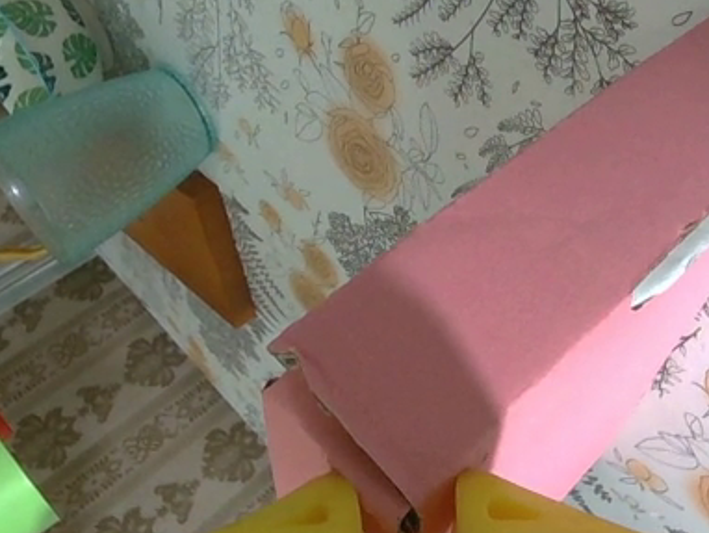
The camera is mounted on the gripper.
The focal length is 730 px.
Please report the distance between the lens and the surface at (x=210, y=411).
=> Approx. 83.2 centimetres.
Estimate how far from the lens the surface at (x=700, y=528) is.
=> Approx. 26.8 centimetres.
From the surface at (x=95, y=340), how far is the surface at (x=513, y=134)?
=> Approx. 73.1 centimetres.
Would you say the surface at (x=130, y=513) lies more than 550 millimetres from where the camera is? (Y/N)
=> Y.
